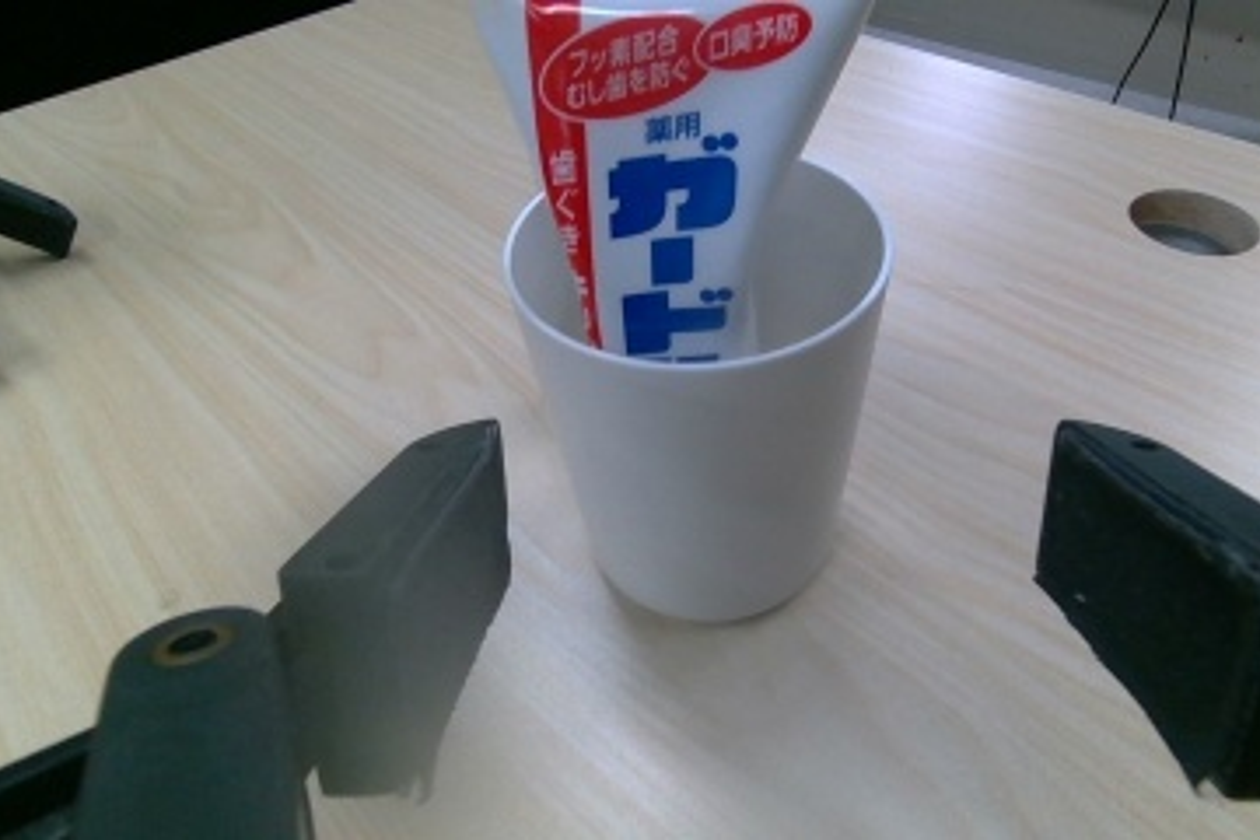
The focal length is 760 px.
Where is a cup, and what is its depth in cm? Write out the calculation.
Pixel: (705, 446)
Opposite edges: (554, 419), (866, 377)
Size in pixels = sqrt((866 - 554)^2 + (419 - 377)^2) = 315 px
Real size ≈ 6.3 cm
Depth = focal length * real size / size in pixels = 760 * 6.3 / 315 = 15.2 cm
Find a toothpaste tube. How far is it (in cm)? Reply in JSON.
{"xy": [666, 96], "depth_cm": 10.8}
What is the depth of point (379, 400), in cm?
26.2
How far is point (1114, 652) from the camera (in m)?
0.084
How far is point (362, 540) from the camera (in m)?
0.070
